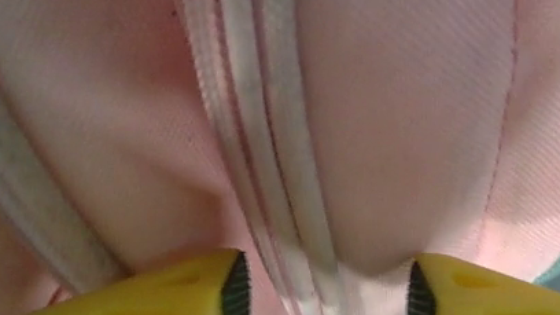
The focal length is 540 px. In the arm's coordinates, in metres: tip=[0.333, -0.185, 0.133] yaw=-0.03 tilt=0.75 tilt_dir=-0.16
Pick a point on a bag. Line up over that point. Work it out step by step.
Bag: pixel (356, 65)
Where the gripper would land: (313, 263)
Offset right in the picture ≈ 0.013 m
Offset up in the picture ≈ 0.034 m
Picture right, in the arm's axes = (cos(yaw), sin(yaw)) = (cos(-0.03), sin(-0.03)) = (1.000, -0.030)
Picture up, in the arm's axes = (-sin(yaw), cos(yaw)) = (0.030, 1.000)
Move = offset right · picture right + offset up · picture up = 0.013 · (1.000, -0.030) + 0.034 · (0.030, 1.000) = (0.014, 0.034) m
Target = tip + move = (0.333, -0.185) + (0.014, 0.034) = (0.347, -0.151) m
Distance to move = √(0.014² + 0.034²) = 0.037 m
Lined up already (within 0.02 m)? 0.037 ≥ 0.02, so no
